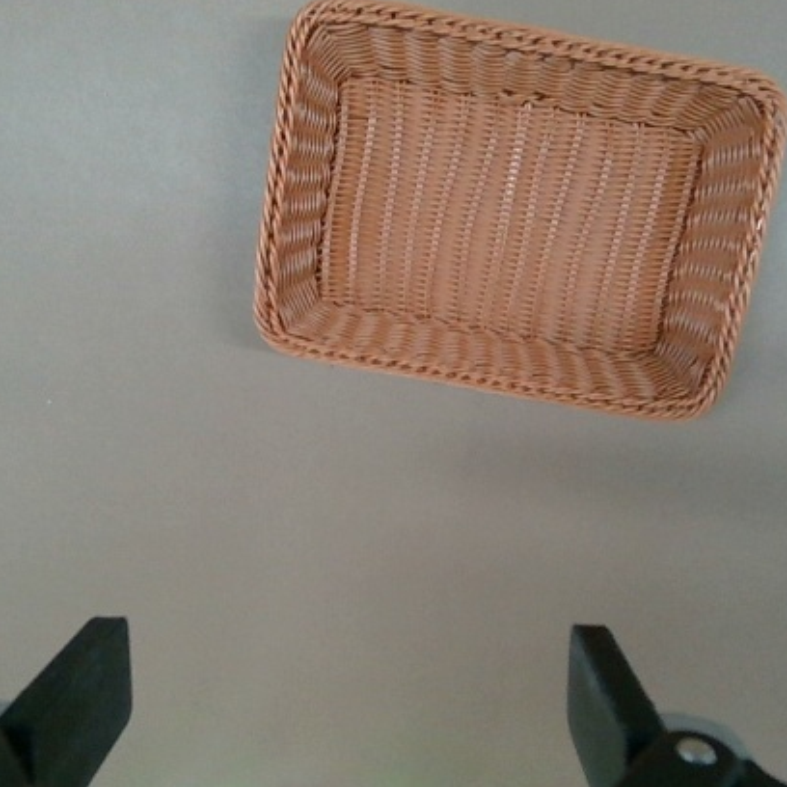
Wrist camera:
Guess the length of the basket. Approx. 13 inches
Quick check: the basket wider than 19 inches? No
